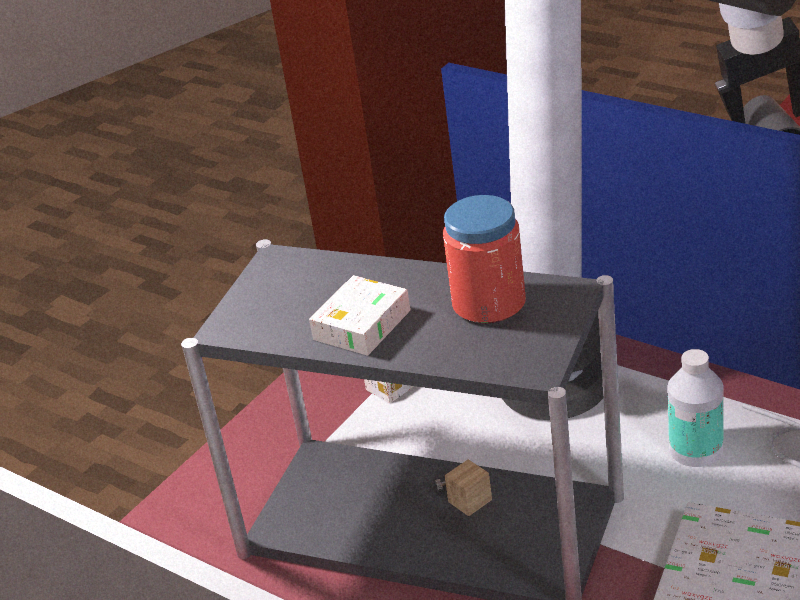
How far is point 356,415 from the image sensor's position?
1.91m

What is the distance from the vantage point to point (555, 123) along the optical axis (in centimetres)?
165.8

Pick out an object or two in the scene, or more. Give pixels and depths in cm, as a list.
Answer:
- bottle [695, 412]: 170.5 cm
- block [468, 487]: 168.8 cm

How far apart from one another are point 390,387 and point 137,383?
52.70 inches

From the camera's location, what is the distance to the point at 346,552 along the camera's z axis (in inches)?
66.43

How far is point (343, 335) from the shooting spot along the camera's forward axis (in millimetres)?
1496

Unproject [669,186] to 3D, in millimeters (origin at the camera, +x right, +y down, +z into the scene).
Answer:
(365, -154, 2020)

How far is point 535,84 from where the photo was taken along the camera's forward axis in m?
1.63

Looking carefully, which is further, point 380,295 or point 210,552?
point 210,552

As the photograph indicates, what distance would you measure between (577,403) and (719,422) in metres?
0.19

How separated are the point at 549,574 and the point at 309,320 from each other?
1.288ft

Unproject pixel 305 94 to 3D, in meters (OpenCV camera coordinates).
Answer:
(-0.176, -0.383, 2.781)

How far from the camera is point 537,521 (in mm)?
1689

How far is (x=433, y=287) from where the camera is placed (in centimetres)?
157.6

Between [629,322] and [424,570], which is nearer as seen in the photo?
[424,570]

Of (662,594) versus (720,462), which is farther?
(720,462)

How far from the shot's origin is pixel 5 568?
1.36m

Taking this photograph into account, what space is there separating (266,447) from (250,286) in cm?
32.8
